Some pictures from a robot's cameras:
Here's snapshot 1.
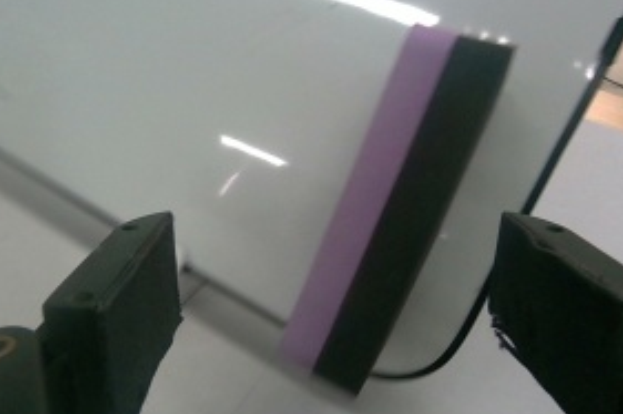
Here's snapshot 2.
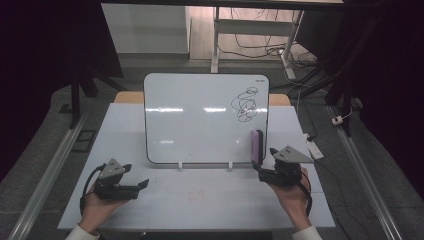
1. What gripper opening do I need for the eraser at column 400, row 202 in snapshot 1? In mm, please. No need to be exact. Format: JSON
{"estimate_mm": 29}
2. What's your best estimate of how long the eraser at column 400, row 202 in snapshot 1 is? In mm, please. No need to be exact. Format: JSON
{"estimate_mm": 107}
